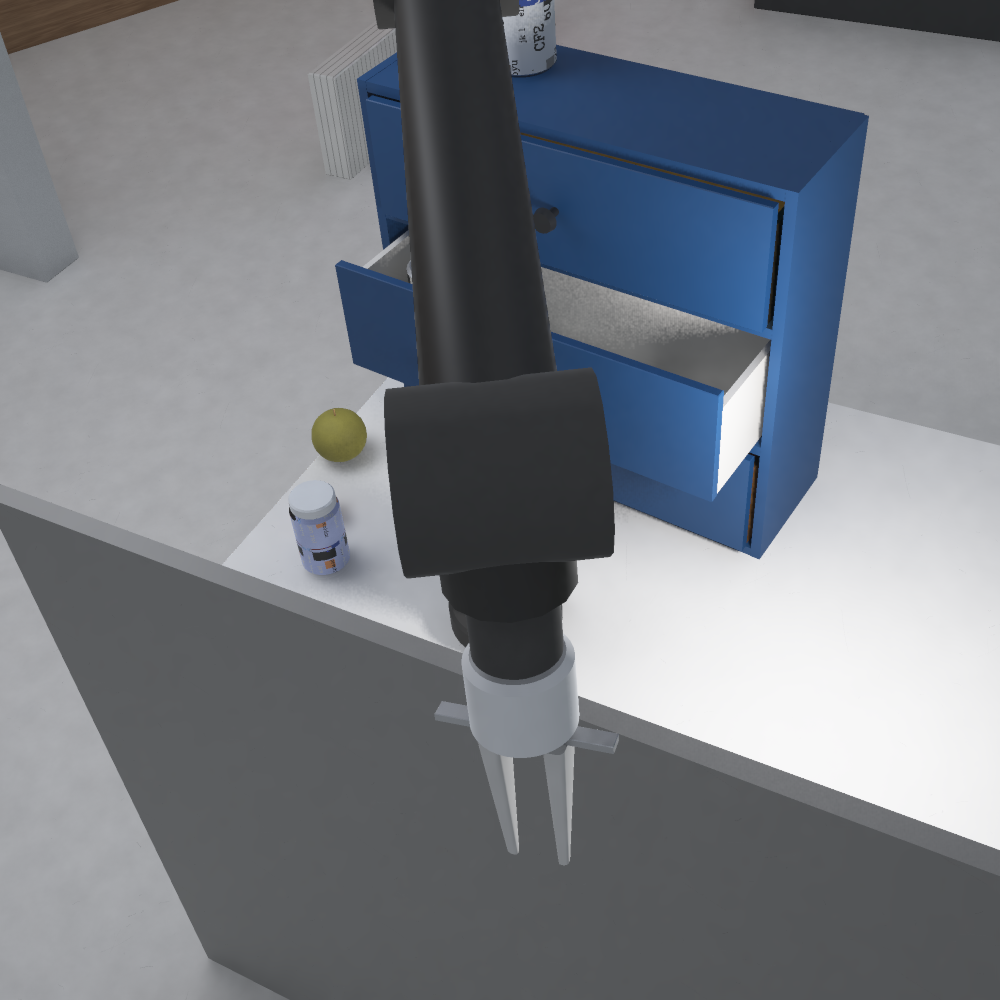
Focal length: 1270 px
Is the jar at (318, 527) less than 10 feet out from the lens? yes
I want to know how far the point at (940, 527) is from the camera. Somewhere near 5.1 feet.
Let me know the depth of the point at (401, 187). 4.8 feet from the camera.
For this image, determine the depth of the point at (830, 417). 5.6 feet.
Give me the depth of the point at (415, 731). Roughly 3.7 feet from the viewpoint.
